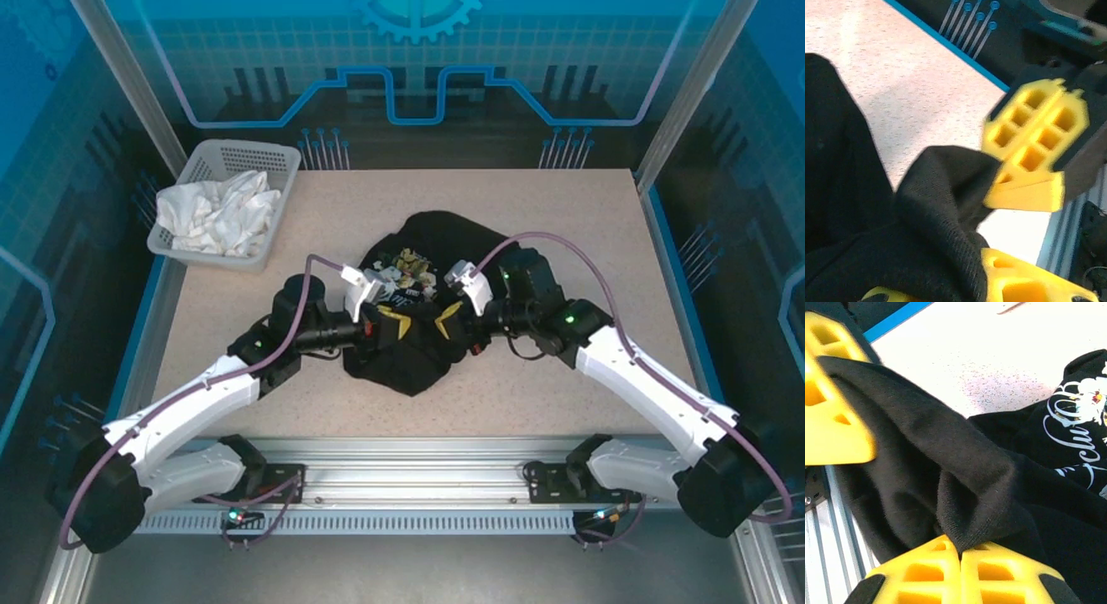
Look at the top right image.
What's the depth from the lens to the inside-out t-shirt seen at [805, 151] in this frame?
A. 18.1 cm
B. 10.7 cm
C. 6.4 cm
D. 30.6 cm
D
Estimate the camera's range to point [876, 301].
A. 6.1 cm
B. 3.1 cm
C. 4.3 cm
A
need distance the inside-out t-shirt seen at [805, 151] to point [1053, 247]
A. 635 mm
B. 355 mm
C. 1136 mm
B
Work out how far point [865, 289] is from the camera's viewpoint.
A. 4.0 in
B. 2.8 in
B
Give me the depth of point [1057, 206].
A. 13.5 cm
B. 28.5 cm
A
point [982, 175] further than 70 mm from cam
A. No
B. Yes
B
